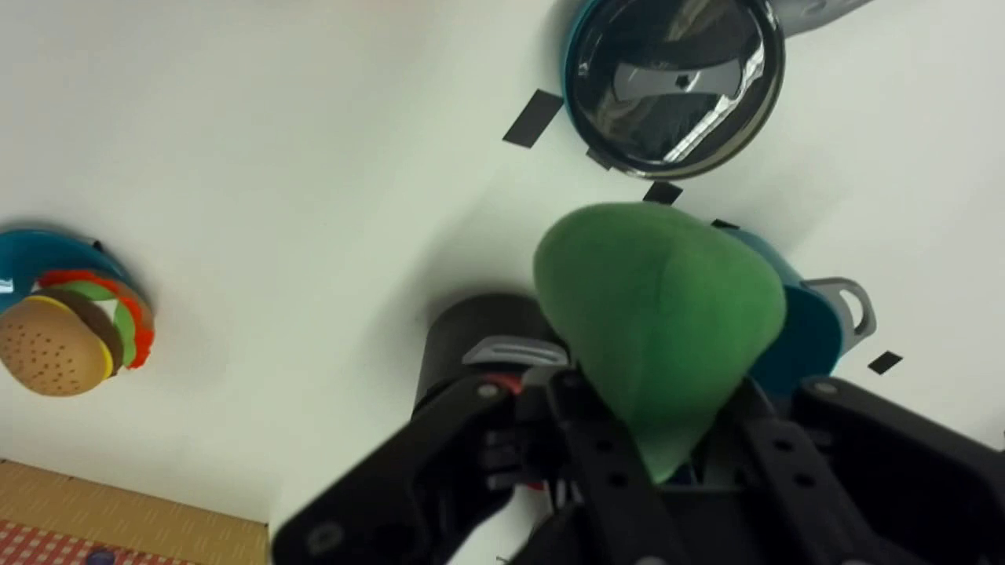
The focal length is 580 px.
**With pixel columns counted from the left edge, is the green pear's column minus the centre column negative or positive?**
positive

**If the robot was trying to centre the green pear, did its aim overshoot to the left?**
yes

